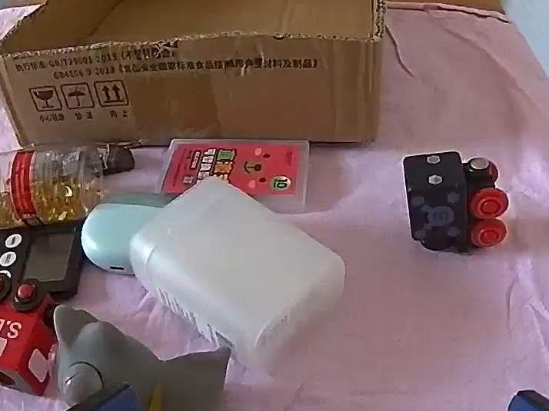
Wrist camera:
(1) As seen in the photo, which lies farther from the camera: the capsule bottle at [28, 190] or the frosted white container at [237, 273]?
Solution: The capsule bottle is farther.
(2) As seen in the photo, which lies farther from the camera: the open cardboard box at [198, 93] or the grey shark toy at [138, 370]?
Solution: The open cardboard box is farther.
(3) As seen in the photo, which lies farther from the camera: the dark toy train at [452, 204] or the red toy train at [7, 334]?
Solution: The dark toy train is farther.
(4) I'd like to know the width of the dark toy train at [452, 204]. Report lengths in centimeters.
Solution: Around 5.1 cm, I'd say.
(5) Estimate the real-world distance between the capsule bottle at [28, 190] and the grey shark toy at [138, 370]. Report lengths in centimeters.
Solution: About 14.6 cm.
